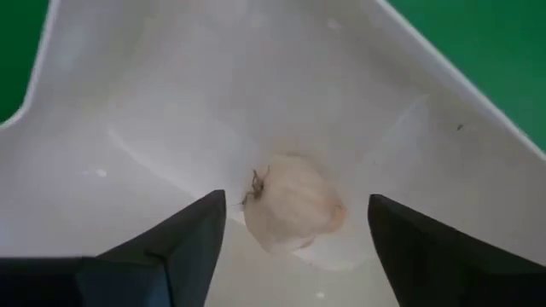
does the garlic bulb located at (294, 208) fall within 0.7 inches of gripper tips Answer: No
